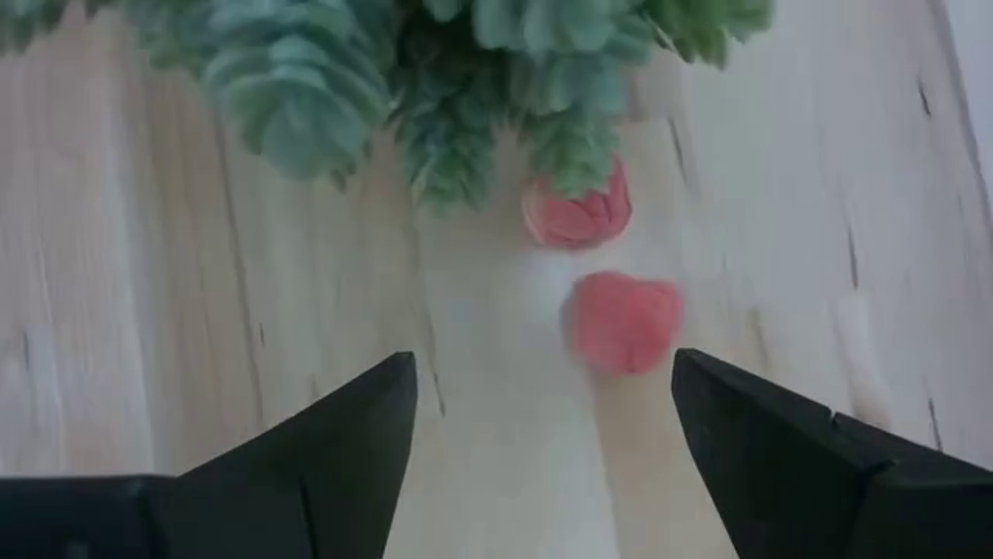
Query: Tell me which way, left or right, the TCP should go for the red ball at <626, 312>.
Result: Right
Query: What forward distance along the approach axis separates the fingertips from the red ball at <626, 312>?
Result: 0.037 m
